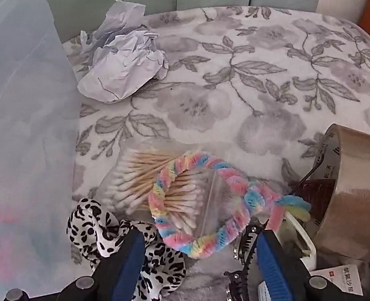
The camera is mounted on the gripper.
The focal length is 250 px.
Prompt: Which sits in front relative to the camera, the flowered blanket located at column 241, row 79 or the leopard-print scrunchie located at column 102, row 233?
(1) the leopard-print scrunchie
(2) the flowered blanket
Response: (1) the leopard-print scrunchie

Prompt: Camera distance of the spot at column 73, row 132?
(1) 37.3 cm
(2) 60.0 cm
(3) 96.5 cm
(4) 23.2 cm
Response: (4) 23.2 cm

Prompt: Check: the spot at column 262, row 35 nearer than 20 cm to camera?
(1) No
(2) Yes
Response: (1) No

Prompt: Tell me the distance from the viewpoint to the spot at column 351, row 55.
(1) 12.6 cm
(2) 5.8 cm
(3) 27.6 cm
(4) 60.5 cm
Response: (3) 27.6 cm

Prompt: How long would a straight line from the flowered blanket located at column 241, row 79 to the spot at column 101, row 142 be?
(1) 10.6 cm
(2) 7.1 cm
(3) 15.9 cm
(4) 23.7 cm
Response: (3) 15.9 cm

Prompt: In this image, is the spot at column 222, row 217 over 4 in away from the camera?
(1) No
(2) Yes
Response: (2) Yes

